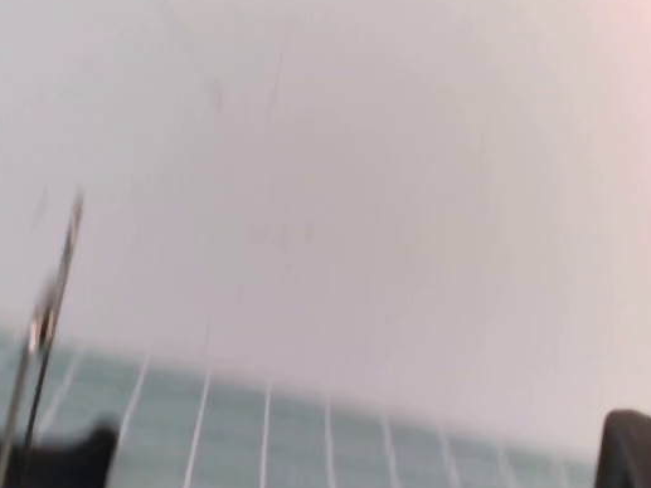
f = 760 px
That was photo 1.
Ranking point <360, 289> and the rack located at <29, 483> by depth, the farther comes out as point <360, 289>.
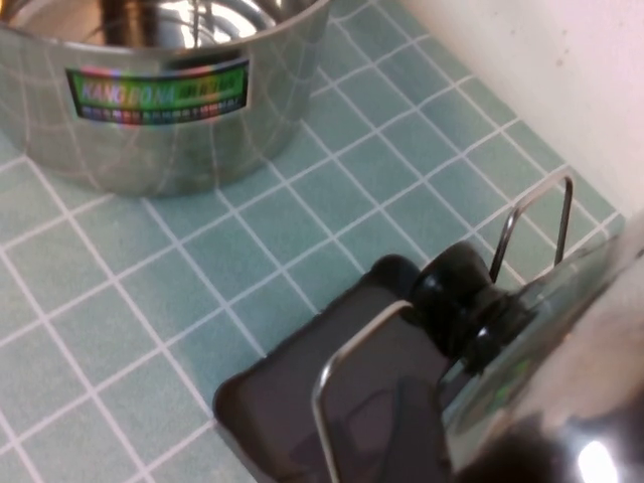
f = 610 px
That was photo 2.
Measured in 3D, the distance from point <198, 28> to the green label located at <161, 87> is 6.9 in.
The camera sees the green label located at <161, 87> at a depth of 10.6 in.
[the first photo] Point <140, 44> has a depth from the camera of 19.8 in.
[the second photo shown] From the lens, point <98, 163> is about 12.7 in away.
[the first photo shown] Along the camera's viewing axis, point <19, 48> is 19.8 in out.
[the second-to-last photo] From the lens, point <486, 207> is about 21.6 in away.
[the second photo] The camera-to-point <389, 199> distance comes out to 15.2 in.
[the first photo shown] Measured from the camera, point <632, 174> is 21.4 in away.
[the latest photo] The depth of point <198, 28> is 16.7 in.
